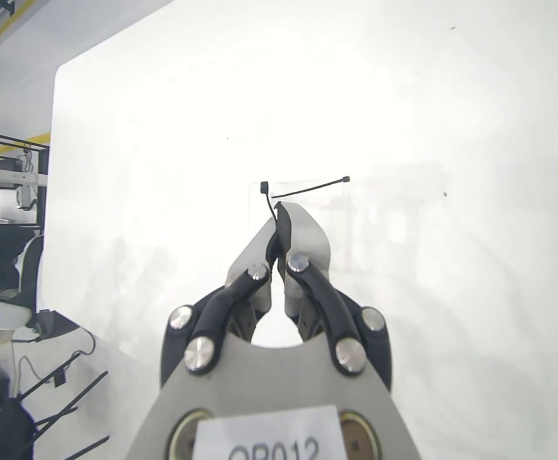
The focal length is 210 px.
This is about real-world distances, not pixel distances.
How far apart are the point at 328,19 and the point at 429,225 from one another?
0.746ft

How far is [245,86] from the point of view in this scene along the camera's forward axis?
0.243 m

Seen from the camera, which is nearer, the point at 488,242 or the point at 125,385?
the point at 488,242

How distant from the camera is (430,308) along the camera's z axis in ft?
0.555

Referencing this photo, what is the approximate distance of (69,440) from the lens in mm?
1803

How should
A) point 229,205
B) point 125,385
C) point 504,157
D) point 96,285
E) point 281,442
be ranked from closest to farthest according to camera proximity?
point 281,442
point 504,157
point 229,205
point 96,285
point 125,385

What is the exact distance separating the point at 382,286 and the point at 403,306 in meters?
0.023

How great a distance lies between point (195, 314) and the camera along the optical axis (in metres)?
0.068

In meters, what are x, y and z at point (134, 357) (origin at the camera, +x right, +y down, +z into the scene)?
(-0.252, 0.236, 0.328)

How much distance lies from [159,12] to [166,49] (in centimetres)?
6.7

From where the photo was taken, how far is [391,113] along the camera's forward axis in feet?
0.596

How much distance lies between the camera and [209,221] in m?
0.268

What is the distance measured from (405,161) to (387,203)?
0.132ft

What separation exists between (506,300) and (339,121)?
20.4 centimetres

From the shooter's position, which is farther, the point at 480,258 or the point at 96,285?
the point at 96,285

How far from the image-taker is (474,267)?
15.8 cm

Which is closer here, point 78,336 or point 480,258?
point 480,258

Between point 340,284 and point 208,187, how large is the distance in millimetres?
206

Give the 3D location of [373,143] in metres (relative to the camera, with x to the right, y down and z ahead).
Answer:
(0.088, -0.073, 0.188)

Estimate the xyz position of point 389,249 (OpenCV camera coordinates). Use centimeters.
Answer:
(9.9, 2.8, 18.2)

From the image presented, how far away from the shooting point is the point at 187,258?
28.5 centimetres

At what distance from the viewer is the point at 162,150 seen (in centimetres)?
30.6

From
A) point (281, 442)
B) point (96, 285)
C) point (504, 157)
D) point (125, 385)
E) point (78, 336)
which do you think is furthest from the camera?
point (78, 336)
